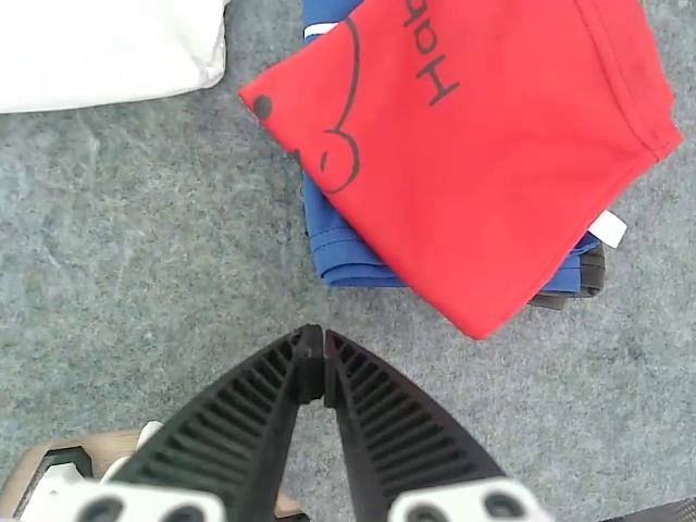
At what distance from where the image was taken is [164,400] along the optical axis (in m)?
0.227

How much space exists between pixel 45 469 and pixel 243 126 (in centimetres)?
17.6

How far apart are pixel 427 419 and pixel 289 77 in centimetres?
15.0

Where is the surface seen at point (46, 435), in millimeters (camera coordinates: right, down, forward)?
(-136, 76, 213)

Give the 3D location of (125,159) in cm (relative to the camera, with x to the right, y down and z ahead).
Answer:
(-10.4, -4.6, 22.0)

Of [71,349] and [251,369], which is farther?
[71,349]

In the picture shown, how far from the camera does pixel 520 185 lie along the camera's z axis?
22.0 cm

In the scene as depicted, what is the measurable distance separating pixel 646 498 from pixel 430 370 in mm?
177

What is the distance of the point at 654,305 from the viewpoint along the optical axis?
0.312 meters

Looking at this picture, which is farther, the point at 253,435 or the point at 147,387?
the point at 147,387

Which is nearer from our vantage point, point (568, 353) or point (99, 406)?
point (99, 406)

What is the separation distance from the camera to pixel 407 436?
0.306ft

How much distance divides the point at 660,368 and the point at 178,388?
0.289 metres

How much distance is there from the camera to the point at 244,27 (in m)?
0.235

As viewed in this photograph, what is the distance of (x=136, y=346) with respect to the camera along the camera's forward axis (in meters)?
0.223

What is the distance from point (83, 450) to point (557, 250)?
0.745ft

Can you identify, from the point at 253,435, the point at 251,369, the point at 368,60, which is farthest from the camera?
the point at 368,60

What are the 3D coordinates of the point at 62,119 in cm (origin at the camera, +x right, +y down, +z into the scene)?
(-12.8, -6.2, 21.3)

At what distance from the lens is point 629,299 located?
0.306 metres

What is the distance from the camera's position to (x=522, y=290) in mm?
208

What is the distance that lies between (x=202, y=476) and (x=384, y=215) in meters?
0.141

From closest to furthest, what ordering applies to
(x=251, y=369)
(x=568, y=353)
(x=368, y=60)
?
(x=251, y=369), (x=368, y=60), (x=568, y=353)

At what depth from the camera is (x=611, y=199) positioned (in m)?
0.227
